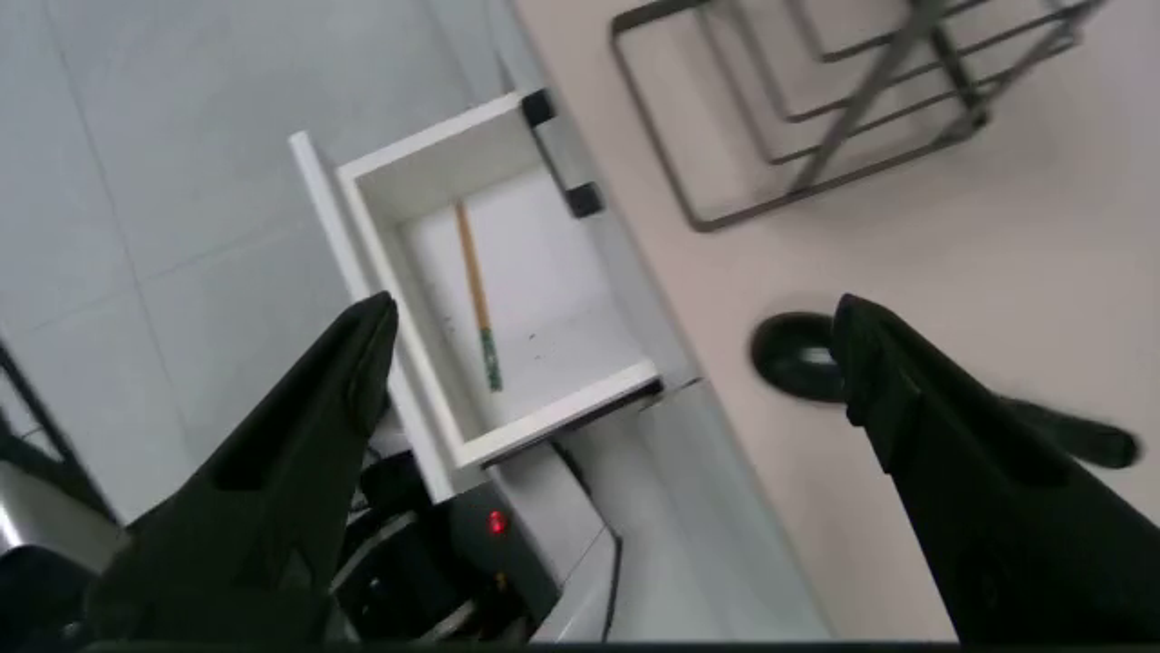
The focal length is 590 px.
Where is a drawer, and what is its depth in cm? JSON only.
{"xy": [577, 369], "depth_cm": 68.1}
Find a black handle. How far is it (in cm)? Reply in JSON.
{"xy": [573, 193], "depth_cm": 42.4}
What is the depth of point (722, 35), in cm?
30.1
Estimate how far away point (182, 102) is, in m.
1.18
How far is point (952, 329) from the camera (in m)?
0.27
